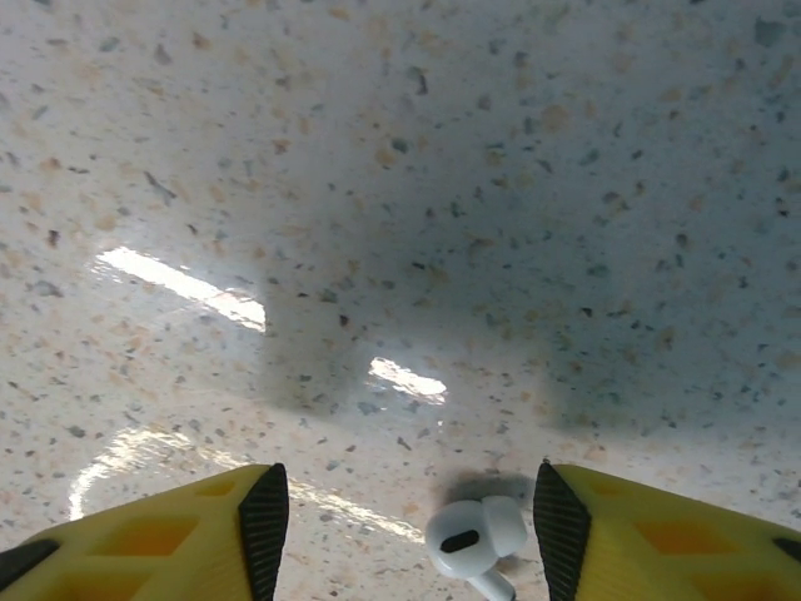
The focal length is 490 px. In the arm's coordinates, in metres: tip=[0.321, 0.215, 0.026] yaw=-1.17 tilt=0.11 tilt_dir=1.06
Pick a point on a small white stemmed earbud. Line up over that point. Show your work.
Small white stemmed earbud: at (471, 532)
Where the gripper would land: (413, 436)
Gap right in the image ≈ 0.012 m
Gap up in the image ≈ -0.015 m
Image right, in the arm's axes = (cos(yaw), sin(yaw)) = (cos(-1.17), sin(-1.17)) = (0.390, -0.921)
Image up, in the arm's axes = (-sin(yaw), cos(yaw)) = (0.921, 0.390)
Move = gap right × image right + gap up × image up = 0.012 × (0.390, -0.921) + (-0.015) × (0.921, 0.390) = (-0.009, -0.017) m
Goal = tip + move = (0.321, 0.215) + (-0.009, -0.017) = (0.312, 0.198) m
Distance to move = √((-0.009)² + (-0.017)²) = 0.019 m
Lined up before moving (within 0.02 m)? 0.019 < 0.02, so yes
